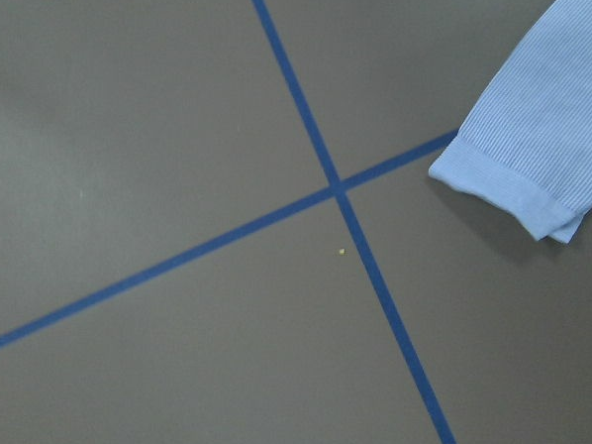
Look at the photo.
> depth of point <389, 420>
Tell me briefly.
35.7 centimetres, roughly.
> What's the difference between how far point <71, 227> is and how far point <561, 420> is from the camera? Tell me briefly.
Point <71, 227> is farther by 8.4 centimetres.
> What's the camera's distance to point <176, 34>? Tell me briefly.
Somewhere near 43.8 centimetres.
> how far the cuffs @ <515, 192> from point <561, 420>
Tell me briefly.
They're about 17.2 centimetres apart.
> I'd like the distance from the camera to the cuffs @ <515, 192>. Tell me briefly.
It's roughly 36.1 centimetres from the lens.
